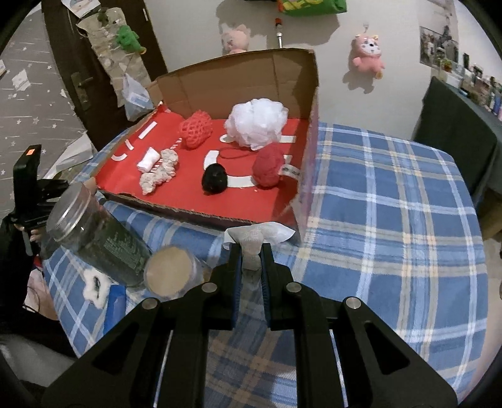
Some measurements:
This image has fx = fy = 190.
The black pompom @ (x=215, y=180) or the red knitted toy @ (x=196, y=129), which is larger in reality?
the red knitted toy
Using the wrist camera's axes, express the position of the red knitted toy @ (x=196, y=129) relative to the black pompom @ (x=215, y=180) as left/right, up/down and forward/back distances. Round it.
0.05 meters left, 0.10 meters up, 0.08 meters forward
